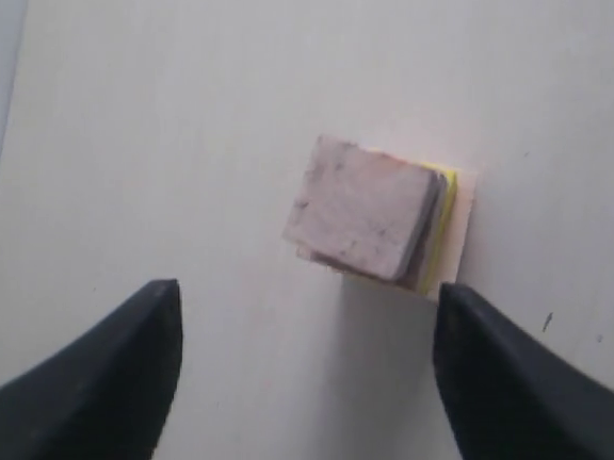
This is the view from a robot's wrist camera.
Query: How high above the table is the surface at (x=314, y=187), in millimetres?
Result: Its height is 228mm.
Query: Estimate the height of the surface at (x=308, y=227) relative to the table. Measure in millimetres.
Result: It's 228mm up.
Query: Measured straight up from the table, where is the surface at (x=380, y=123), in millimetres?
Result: It's 0mm up.
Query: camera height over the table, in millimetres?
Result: It's 393mm up.
